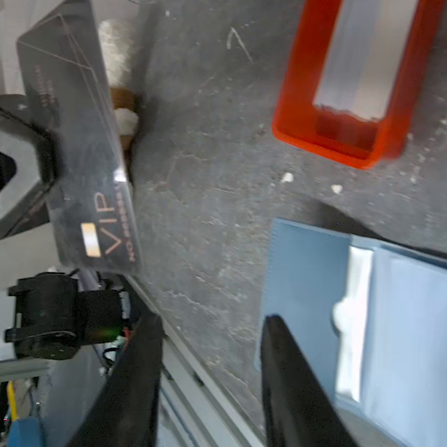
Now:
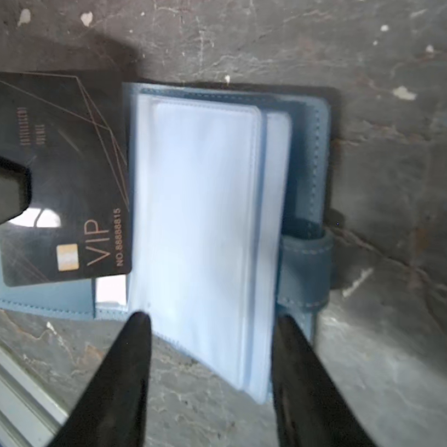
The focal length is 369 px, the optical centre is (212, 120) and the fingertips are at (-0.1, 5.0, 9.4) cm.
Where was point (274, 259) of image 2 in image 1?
out of view
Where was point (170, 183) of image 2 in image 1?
[401, 318]
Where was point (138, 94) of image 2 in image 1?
[379, 248]
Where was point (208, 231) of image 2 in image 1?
[439, 358]
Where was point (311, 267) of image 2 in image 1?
out of view
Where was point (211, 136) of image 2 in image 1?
[439, 291]
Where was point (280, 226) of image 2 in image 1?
out of view
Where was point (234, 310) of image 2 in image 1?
out of view
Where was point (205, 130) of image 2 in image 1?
[433, 286]
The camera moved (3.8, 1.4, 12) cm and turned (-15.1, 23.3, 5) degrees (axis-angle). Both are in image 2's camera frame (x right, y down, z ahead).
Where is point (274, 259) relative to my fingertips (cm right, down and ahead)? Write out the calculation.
Match in image 1: out of view, so can't triangulate
Depth: about 11.9 cm
Right of the camera: about 2.0 cm
Down from the camera: about 4.2 cm
Offset = (right, down, depth) - fingertips = (2.0, 4.2, 11.9) - (-0.1, 5.0, 9.4) = (2.1, -0.8, 2.5) cm
Between the fingers? no
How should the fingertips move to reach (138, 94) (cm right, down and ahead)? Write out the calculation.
Match in image 1: (379, 248)
Lens distortion: small
Corrected for the turn = (379, 248) rotated by (15.1, -23.3, -5) degrees = (219, 132)
Parallax in x = 219 - 138 = 81 px
Pixels from centre = 219 - 212 = 7 px
Depth = (focal length * move right - pixels from centre * move ahead) / parallax = (369 * 3.8 - 7 * 12) / 81 = (1402.2 - 84) / 81 = 1318.2 / 81 = 16.3 cm
Right of the camera = (x - centre x) * depth / focal length = (138 - 212) * 16.3 / 369 = -3.3 cm
Down from the camera = (y - centre y) * depth / focal length = (94 - 120) * 16.3 / 369 = -1.1 cm
Offset = (right, down, depth) - fingertips = (-3.3, -1.1, 16.3) - (-0.1, 5.0, 9.4) = (-3.2, -6.1, 6.9) cm
Between the fingers? no
